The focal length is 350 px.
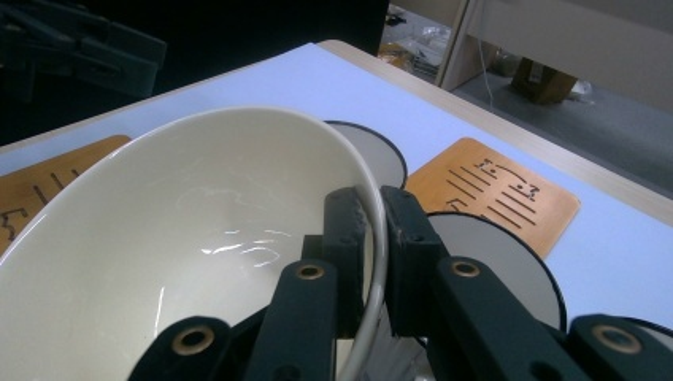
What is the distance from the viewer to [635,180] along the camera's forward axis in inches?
58.37

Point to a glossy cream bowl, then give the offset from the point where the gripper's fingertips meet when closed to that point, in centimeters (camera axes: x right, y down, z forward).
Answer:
(183,254), offset (-7.4, 2.1, 3.3)

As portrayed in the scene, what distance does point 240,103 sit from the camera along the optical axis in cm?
42.3

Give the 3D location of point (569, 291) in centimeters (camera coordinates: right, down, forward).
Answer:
(18.8, 8.1, 27.7)

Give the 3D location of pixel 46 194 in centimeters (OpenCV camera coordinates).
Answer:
(-24.4, 0.3, 28.8)

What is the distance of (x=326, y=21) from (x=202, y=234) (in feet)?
4.73

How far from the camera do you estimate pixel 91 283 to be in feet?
0.35

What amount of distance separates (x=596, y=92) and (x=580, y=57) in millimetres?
874

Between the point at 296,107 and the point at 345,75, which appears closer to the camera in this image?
the point at 296,107

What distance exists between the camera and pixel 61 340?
0.296 ft

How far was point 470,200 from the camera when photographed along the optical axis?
13.10 inches

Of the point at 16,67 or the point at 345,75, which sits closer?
the point at 16,67

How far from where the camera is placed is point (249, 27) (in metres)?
1.12

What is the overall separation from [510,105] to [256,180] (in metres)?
1.98

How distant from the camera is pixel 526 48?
57.48 inches

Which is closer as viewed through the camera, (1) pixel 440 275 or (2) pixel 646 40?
(1) pixel 440 275

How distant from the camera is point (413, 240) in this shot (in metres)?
0.07

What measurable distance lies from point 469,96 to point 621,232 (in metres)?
1.66
